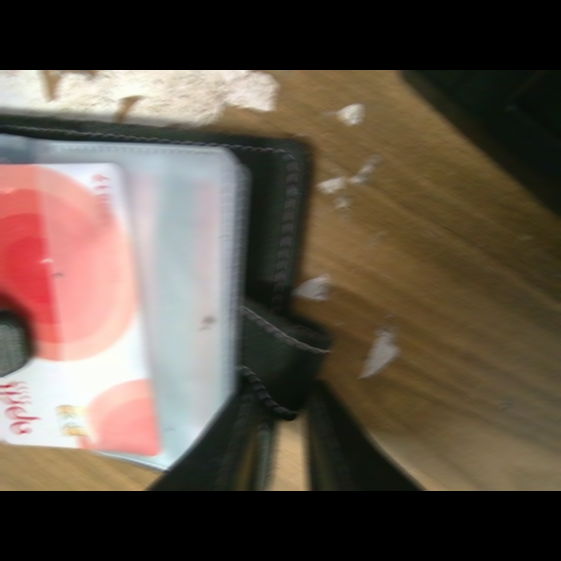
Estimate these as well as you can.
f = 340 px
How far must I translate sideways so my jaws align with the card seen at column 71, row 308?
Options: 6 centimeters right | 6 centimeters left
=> 6 centimeters left
